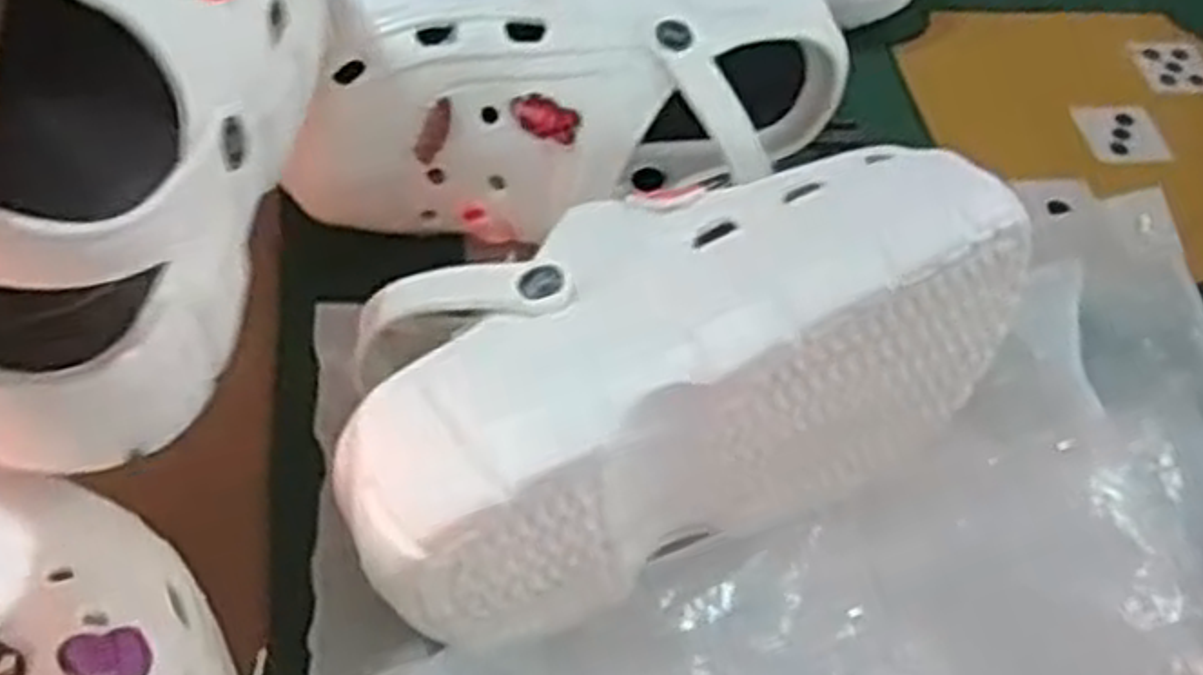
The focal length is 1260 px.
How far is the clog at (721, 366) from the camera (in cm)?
44.5
